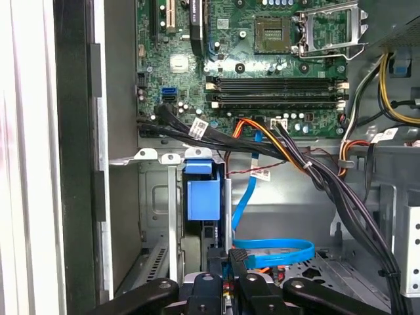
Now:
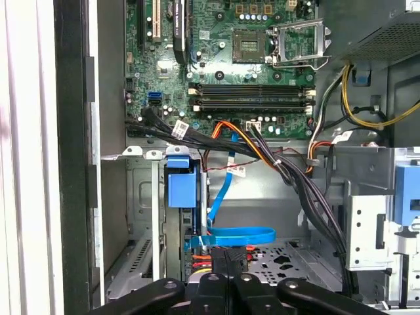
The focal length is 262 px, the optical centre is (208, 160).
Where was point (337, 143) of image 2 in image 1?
[378, 142]
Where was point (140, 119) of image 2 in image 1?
[153, 117]
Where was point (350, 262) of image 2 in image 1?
[407, 286]
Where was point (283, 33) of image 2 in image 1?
[311, 19]
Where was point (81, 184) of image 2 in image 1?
[86, 194]
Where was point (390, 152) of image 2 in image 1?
out of view
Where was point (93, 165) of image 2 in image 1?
[100, 171]
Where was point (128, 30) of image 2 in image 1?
[140, 21]
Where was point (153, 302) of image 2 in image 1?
on the gripper
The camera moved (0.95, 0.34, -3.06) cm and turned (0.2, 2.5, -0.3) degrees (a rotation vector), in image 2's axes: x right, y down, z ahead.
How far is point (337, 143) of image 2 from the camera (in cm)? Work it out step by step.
In image 1: (378, 142)
Lens distortion: small
Without the rotation = (378, 142) rotated by (-0.2, -2.5, 0.3) degrees = (362, 144)
Disparity in x = 362 - 337 = 25 px
Pixels from centre = 362 - 208 = 154 px
Depth = (focal length * move right - pixels from centre * move ahead) / disparity = (262 * 0.95 - 154 * (-3.06)) / 25 = (248.9 - (-471.24)) / 25 = 720.14 / 25 = 28.8 cm
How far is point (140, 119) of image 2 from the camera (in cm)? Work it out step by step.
In image 1: (153, 117)
Lens distortion: small
Without the rotation = (153, 117) rotated by (-0.2, -2.5, 0.3) degrees = (141, 117)
Disparity in y = 117 - 119 = -2 px, too small to triangulate
Estimated depth ≈ 32.1 cm
